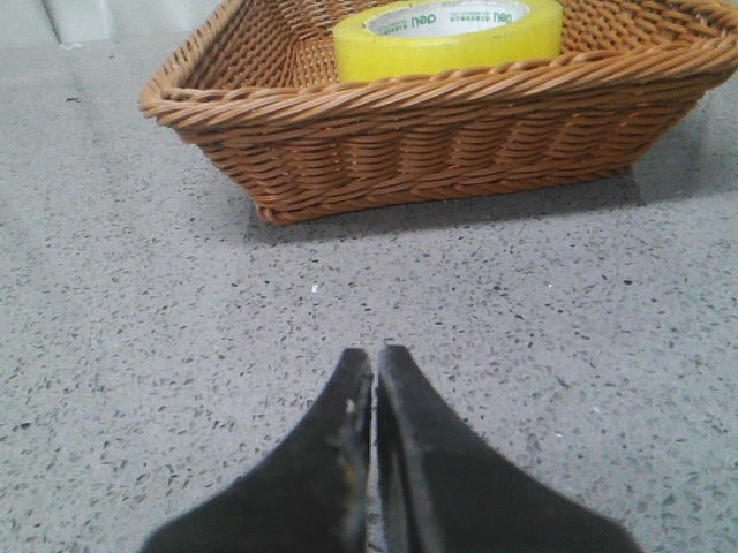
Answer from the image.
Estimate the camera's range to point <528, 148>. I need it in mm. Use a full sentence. In this image, the depth of point <528, 148> is roughly 230 millimetres.
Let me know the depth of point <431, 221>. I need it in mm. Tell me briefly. By my estimate, point <431, 221> is 250 millimetres from the camera.
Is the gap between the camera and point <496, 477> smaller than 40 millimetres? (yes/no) No.
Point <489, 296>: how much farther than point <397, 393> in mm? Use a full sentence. The depth of point <489, 296> minus the depth of point <397, 393> comes out to 115 millimetres.
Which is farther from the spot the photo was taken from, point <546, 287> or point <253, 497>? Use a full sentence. Of point <546, 287> and point <253, 497>, the one farther from the camera is point <546, 287>.
